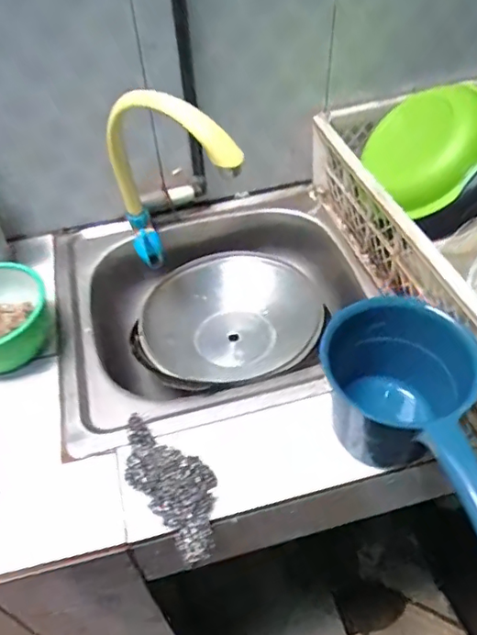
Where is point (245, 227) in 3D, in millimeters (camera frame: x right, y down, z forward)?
(11, -142, 863)

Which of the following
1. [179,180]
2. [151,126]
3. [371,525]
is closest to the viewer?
[151,126]

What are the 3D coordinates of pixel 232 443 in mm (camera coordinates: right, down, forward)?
(-6, 136, 591)

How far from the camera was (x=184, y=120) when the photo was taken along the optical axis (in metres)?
0.559

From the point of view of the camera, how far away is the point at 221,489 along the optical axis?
55.9 centimetres

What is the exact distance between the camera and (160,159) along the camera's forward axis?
75.3cm

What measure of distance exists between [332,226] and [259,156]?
0.509 ft

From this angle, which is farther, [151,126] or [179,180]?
[179,180]

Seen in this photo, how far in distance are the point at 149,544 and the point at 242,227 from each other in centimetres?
50.1

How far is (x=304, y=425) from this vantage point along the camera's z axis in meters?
0.605

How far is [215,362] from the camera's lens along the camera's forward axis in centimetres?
79.0

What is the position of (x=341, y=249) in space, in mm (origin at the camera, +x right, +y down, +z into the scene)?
(155, -102, 824)

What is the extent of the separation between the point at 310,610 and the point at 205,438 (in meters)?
0.902

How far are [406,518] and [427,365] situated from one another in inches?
37.79

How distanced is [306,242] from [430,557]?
94.2 centimetres

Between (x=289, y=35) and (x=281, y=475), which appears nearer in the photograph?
(x=281, y=475)

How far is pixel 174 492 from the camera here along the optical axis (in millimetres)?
522

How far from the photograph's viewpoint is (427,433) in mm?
460

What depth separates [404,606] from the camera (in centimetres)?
129.3

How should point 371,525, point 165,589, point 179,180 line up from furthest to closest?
point 371,525, point 165,589, point 179,180

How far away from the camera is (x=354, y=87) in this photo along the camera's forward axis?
0.817 meters

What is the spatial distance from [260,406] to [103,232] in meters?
0.394

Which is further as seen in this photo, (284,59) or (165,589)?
(165,589)
